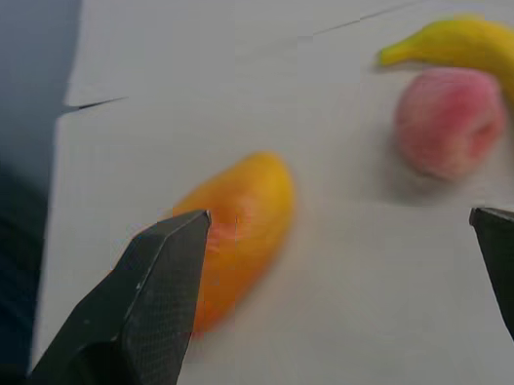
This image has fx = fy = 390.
Query: Rotating the image by a half turn, which half holds the curved yellow banana, right or left?
[A] left [B] right
Result: [A] left
Query: Printing this photo line by line beginning at the top, would the pink peach start printing earlier than the curved yellow banana?
[A] yes [B] no
Result: [B] no
Query: If pixel rows were numbered from the bottom of the photo upward, which of the pink peach or the curved yellow banana would sit on a higher-numbered row?
[A] the pink peach [B] the curved yellow banana
Result: [B] the curved yellow banana
